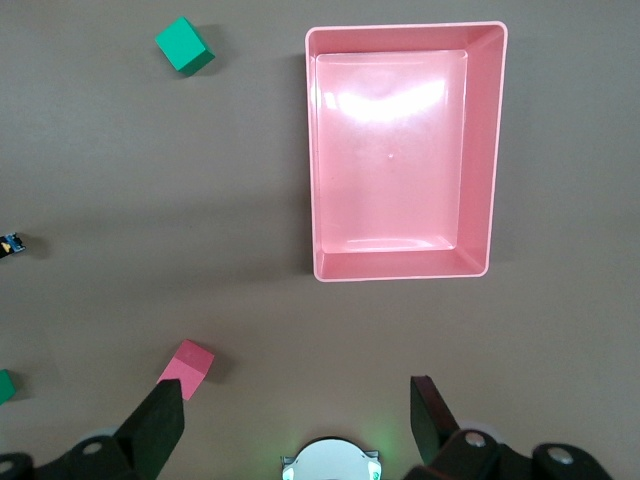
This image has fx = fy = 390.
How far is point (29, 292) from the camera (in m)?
0.65
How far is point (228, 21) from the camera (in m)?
0.54
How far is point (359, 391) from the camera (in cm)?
69.8
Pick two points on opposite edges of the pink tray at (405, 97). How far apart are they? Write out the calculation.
True span ≈ 32.1 cm
Edges: (405, 25), (413, 277)
Span in pixels = √((413 − 405)² + (277 − 25)²) = 252 px
